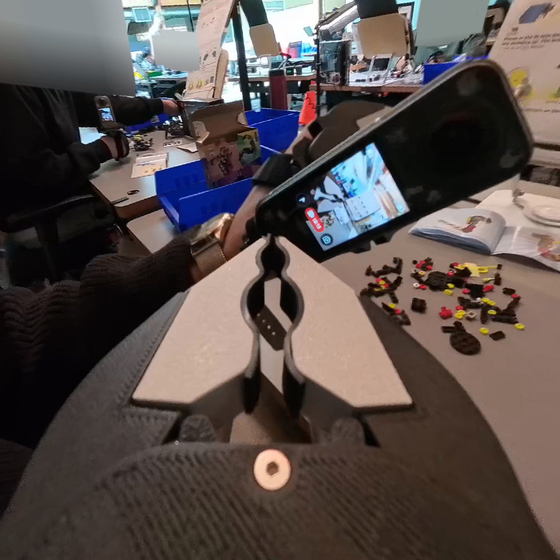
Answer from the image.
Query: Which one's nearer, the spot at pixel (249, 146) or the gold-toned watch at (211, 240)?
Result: gold-toned watch at (211, 240)
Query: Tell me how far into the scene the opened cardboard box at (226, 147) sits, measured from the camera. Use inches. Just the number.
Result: 25.5
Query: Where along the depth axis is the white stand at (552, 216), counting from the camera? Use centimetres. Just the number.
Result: 54.2
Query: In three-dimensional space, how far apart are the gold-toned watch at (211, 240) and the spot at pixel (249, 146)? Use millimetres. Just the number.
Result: 541
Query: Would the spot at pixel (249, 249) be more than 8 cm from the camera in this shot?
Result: yes
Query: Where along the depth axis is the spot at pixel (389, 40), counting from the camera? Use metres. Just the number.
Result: 1.766
